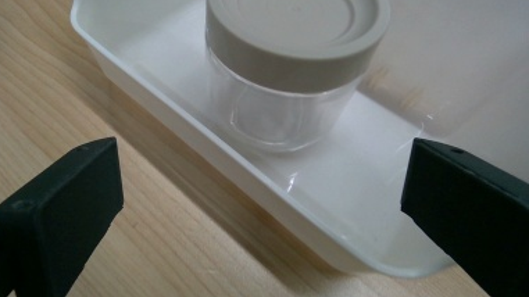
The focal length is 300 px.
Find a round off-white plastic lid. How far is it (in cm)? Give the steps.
Pixel: (299, 17)
Opposite edges: (207, 29), (385, 29)
Size in pixels = 385 - 207 = 178 px
True size ≈ 7.2 cm
Distance from the camera = focal length × true size / size in pixels = 300 × 7.2 / 178 = 12.1 cm
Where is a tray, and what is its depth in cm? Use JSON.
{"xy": [443, 88], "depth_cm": 18.5}
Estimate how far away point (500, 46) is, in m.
0.156
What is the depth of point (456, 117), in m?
0.187
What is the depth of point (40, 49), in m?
0.228
